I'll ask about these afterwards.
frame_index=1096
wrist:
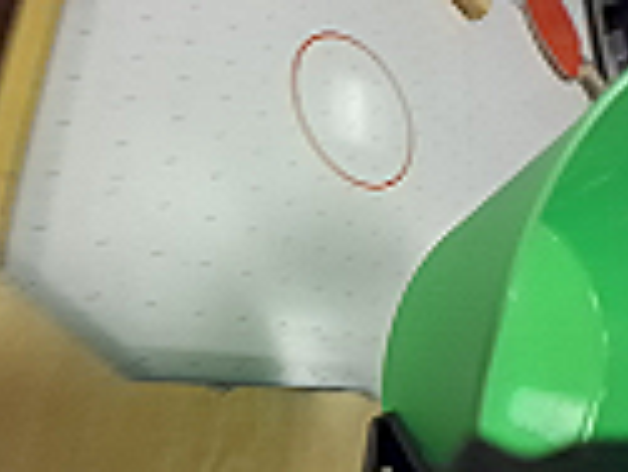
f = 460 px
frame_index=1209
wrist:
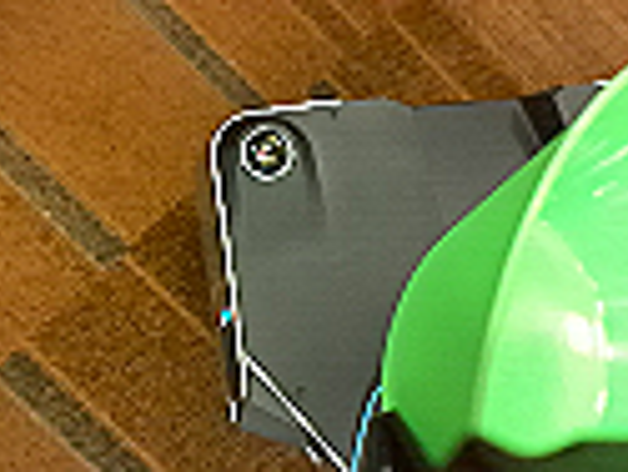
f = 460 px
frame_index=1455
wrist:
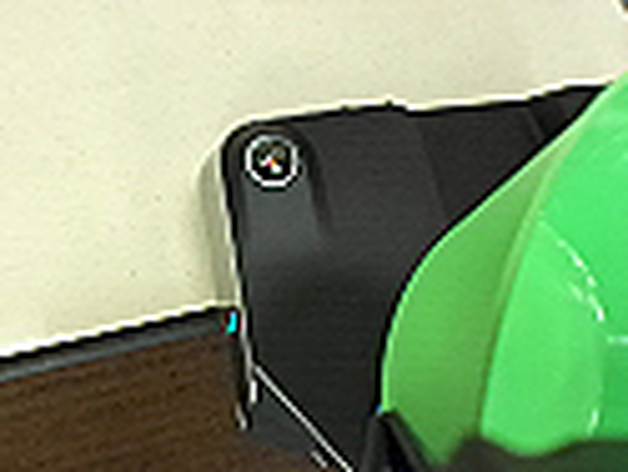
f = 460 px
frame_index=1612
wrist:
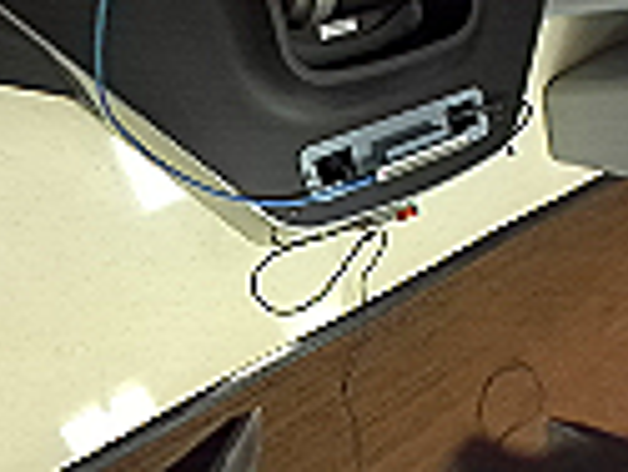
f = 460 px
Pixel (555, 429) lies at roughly 11.0 cm from the camera.
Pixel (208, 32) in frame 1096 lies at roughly 28.9 cm from the camera.
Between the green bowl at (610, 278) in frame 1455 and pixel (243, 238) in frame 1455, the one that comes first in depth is the green bowl at (610, 278) in frame 1455.
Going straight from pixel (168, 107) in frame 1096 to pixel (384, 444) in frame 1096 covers 21.4 cm.
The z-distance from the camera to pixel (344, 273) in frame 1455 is 46.2 cm.
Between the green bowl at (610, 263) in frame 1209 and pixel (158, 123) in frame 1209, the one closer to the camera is the green bowl at (610, 263) in frame 1209.
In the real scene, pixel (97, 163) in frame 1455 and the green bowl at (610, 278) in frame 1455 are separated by 72.4 cm, point to point.
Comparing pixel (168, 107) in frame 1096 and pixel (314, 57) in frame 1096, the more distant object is pixel (314, 57) in frame 1096.
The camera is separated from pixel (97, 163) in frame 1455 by 72.5 cm.
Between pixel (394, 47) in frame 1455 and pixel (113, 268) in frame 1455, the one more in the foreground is pixel (113, 268) in frame 1455.
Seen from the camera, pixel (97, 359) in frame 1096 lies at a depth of 19.4 cm.
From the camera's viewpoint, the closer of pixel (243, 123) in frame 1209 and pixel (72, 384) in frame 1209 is pixel (243, 123) in frame 1209.
